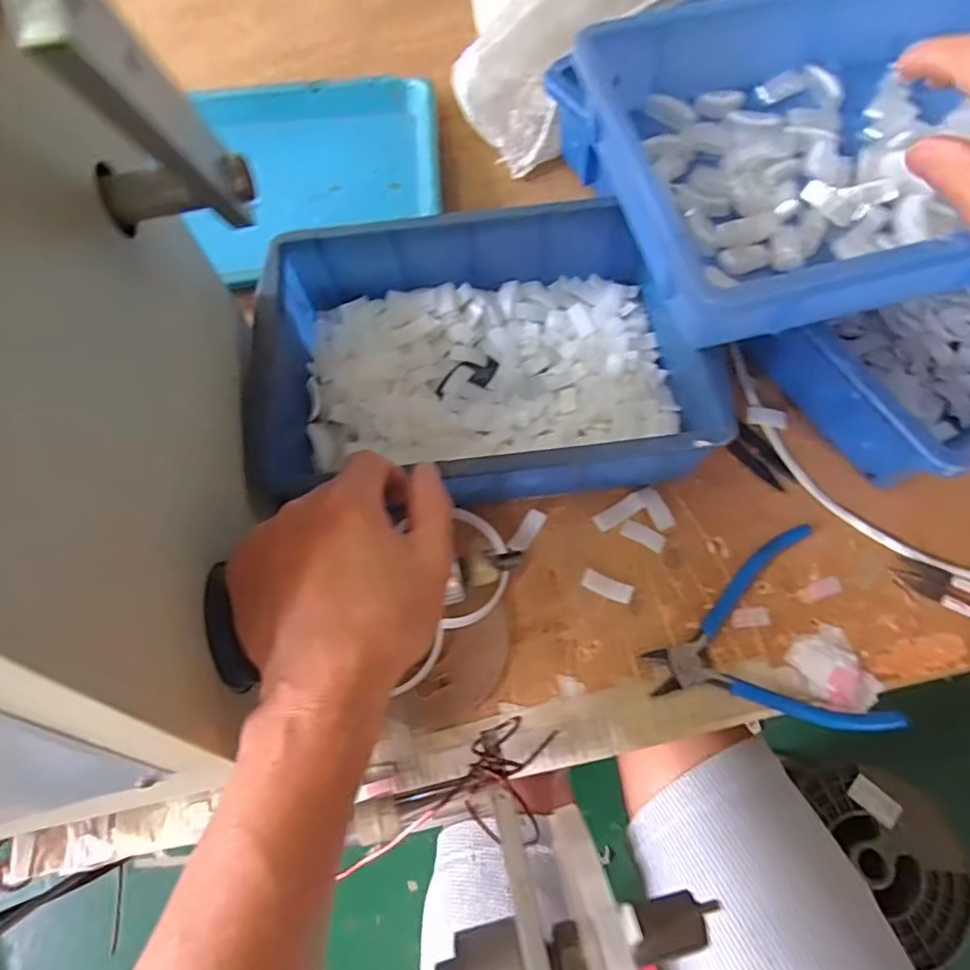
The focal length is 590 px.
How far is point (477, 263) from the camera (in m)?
0.382
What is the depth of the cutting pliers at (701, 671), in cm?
37.1
